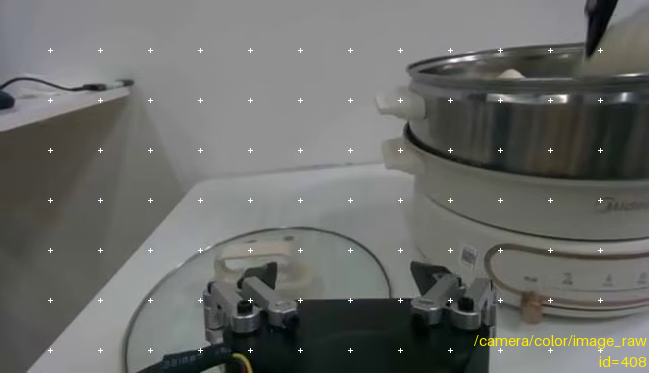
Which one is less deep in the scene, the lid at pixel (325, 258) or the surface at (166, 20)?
The lid at pixel (325, 258).

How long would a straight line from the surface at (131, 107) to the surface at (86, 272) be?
46.7 centimetres.

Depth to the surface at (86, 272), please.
84.0 centimetres.

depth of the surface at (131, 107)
66.6 centimetres.

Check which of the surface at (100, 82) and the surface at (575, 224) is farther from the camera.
The surface at (100, 82).

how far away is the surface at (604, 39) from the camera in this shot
26.3 centimetres.

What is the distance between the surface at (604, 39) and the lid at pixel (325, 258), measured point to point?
34.6 centimetres.

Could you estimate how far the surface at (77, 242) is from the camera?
80.1 centimetres.

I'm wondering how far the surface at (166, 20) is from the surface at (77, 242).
57.4 centimetres.

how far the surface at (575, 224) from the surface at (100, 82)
78.4 centimetres.

